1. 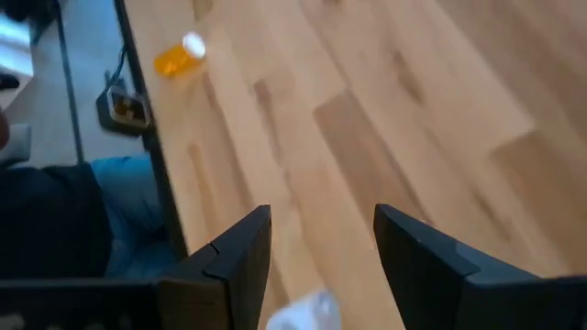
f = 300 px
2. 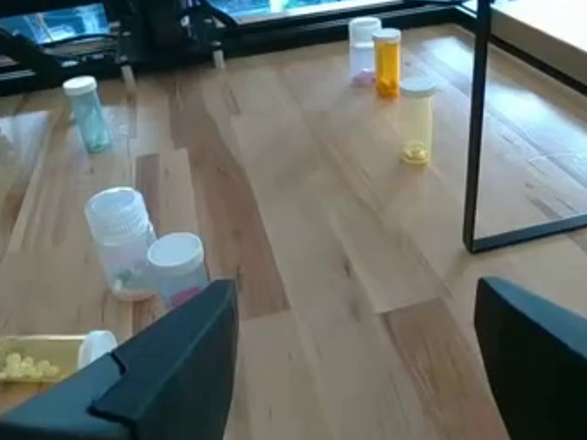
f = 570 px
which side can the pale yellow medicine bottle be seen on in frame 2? right
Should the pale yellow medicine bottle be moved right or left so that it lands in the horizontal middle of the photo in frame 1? right
